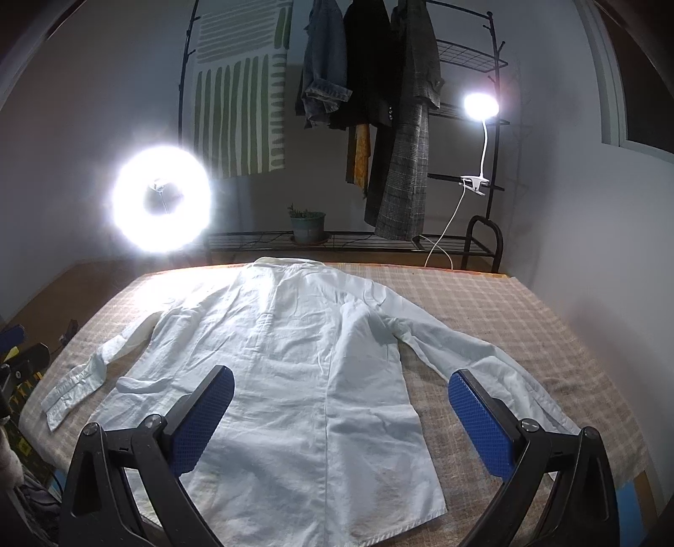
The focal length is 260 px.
Tell me the depth offset from the spot at pixel (329, 505) to the spot at pixel (309, 213). (in cm) Leave out the unit. Answer: 85
Tell me the depth offset from the spot at pixel (551, 365) to the spot at pixel (295, 261). (in cm) Leave out the unit. Answer: 30
Tell me the depth offset from the spot at pixel (412, 499) to the spot at pixel (298, 440). (in cm) Leave out the unit. Answer: 6
How far into the scene is the spot at pixel (182, 333), counting from the camera? (in cm) Leave out the unit. Answer: 39
